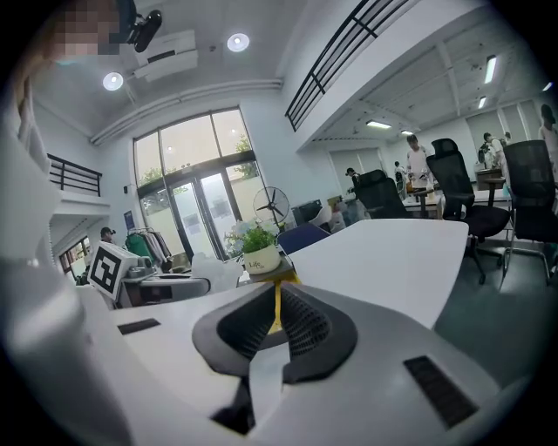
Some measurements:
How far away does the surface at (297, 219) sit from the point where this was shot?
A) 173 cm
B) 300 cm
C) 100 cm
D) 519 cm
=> B)
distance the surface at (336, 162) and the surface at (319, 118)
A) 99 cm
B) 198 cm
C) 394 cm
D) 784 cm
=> B)
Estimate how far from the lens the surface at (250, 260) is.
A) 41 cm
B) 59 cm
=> A)
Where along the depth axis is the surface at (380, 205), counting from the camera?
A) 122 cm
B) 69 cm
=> A)
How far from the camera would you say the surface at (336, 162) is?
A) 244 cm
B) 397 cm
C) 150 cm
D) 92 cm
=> B)
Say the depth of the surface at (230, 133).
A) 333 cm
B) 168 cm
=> A)
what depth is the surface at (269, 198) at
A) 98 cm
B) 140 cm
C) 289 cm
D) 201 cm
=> C)
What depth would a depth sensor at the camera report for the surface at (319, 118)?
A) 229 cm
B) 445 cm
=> A)
